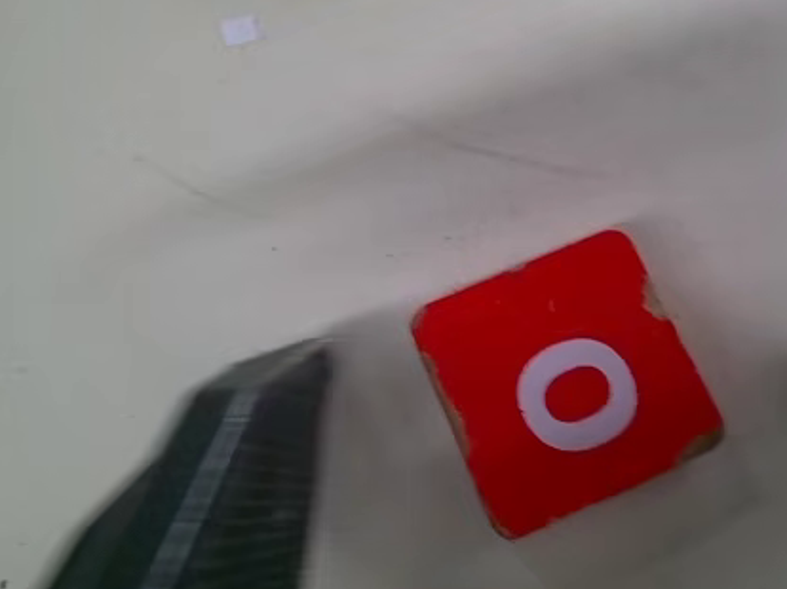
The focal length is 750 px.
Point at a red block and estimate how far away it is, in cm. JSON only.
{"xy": [567, 380], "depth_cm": 9.6}
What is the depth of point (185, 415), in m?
0.07
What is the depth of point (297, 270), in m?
0.11
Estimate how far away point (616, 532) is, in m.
0.10
